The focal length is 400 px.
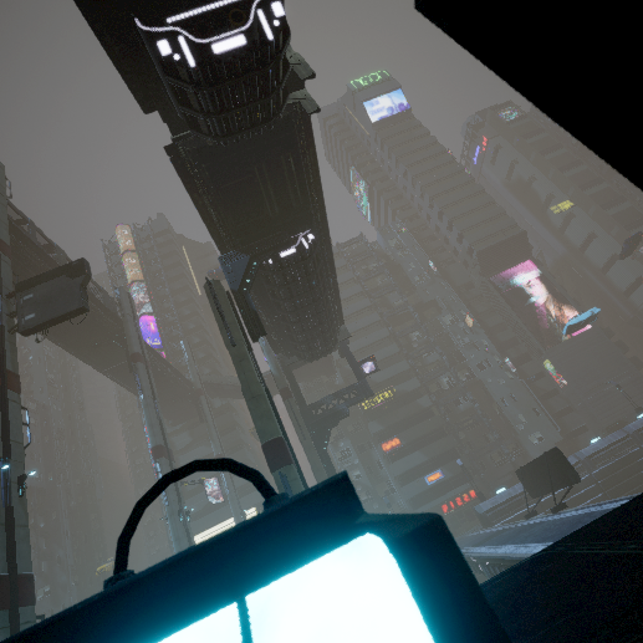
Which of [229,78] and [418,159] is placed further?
[418,159]

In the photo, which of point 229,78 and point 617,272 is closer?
point 229,78

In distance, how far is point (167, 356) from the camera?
64.0 m

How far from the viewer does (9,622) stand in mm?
13114

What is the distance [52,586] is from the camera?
5125 centimetres

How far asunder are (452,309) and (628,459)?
31.4 meters

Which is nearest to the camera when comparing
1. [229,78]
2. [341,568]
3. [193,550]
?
[341,568]

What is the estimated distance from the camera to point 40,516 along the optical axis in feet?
184

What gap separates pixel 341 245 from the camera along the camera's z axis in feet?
229

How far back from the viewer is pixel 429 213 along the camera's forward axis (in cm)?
7161

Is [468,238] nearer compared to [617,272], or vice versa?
[468,238]

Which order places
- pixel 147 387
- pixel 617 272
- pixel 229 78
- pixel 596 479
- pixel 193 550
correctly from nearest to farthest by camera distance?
pixel 193 550
pixel 229 78
pixel 147 387
pixel 596 479
pixel 617 272

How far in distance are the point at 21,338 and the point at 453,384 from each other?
74253 millimetres

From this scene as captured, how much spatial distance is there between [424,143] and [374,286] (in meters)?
31.0

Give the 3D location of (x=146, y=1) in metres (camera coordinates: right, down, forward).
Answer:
(-4.18, -7.64, 10.31)

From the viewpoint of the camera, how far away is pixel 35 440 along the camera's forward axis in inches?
2398

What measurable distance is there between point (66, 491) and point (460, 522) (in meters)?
56.5

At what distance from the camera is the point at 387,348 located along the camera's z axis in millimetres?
57139

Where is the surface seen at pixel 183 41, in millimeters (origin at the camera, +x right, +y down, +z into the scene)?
(-3344, -6792, 10368)

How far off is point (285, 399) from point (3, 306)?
18.2 metres

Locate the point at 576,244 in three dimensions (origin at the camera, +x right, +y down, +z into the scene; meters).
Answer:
(51.27, -15.36, 78.68)

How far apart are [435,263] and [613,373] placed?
103 ft

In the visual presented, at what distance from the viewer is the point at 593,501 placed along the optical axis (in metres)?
35.3
